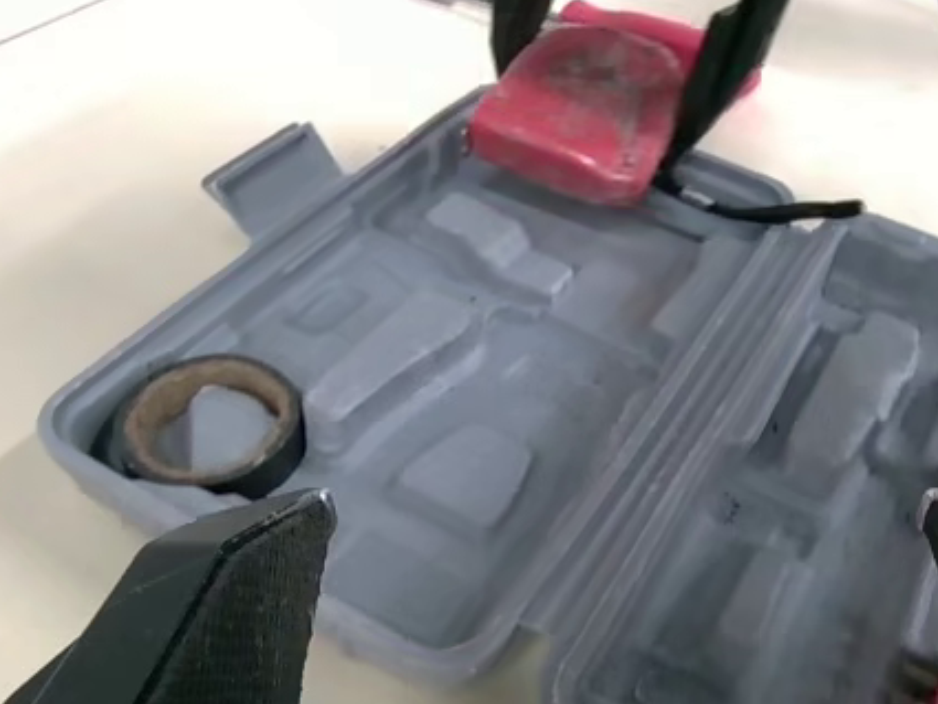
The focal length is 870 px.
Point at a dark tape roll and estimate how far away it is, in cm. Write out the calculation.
Location: (164, 396)
Edges: (120, 407), (303, 436)
Size in the image = sqrt((303 - 120)^2 + (436 - 407)^2) = 185 px
True size: about 4.5 cm
Depth = focal length * true size / size in the image = 870 * 4.5 / 185 = 21.2 cm
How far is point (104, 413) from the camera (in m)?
0.204
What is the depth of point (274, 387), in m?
0.213
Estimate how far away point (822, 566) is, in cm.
19.9
